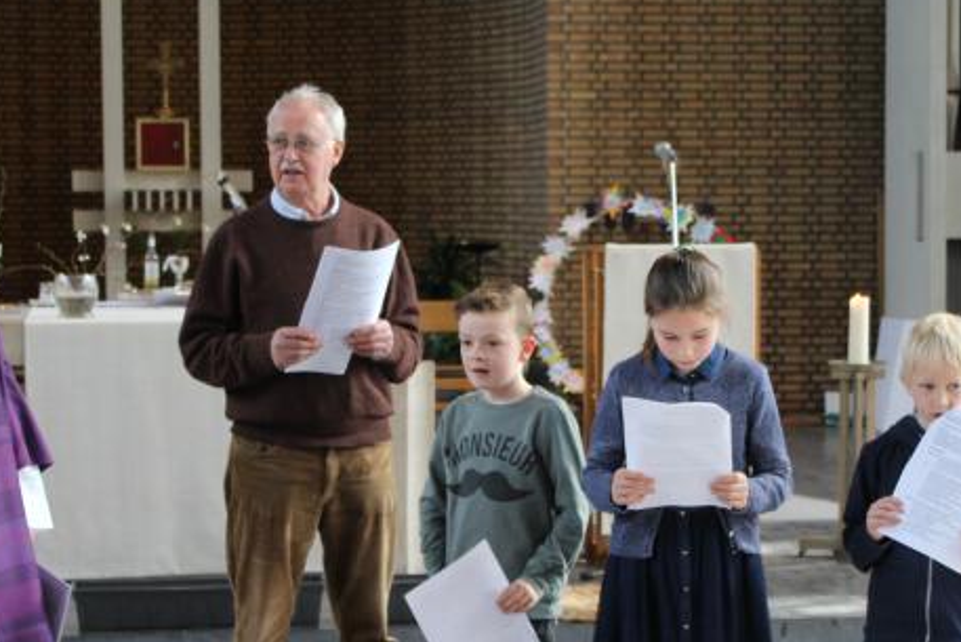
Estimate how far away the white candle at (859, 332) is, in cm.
737.7
